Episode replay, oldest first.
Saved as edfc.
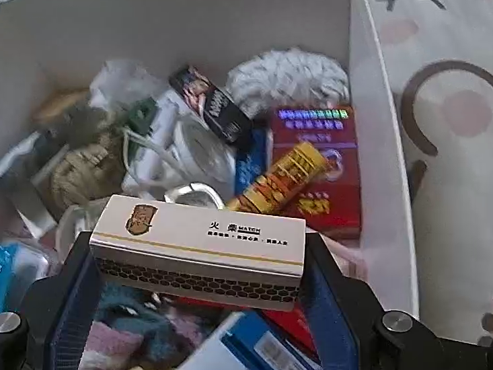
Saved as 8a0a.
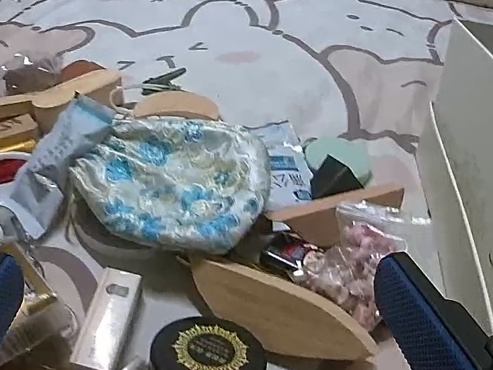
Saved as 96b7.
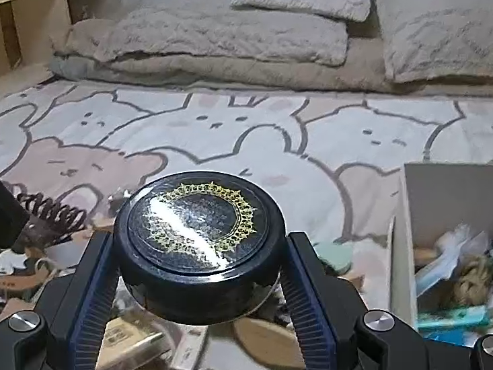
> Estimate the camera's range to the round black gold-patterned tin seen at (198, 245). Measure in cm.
around 10.4 cm
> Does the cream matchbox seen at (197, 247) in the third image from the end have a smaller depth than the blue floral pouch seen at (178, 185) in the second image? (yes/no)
yes
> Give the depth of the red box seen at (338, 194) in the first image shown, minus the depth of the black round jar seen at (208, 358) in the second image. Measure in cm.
8.2 cm
